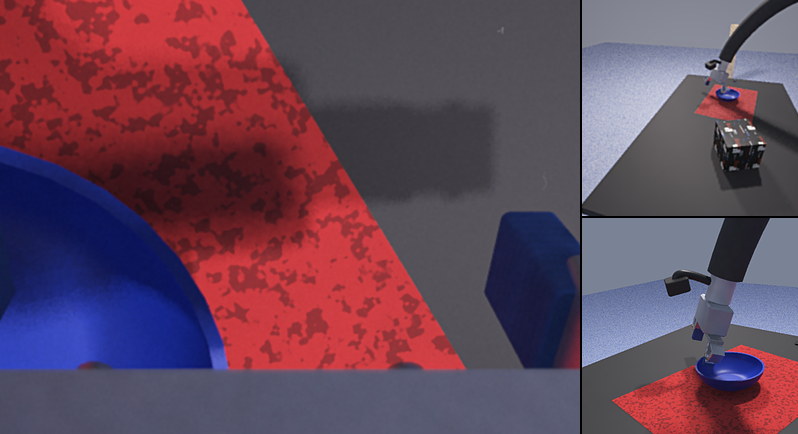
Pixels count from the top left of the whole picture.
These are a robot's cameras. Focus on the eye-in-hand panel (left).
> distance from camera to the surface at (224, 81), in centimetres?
14.7 centimetres.
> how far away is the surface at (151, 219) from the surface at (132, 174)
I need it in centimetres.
1.2 centimetres.
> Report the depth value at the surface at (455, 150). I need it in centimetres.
16.1 centimetres.
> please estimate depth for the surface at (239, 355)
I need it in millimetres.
165 millimetres.
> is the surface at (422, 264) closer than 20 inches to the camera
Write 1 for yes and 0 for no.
1
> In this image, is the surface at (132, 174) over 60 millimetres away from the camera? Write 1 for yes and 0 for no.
1
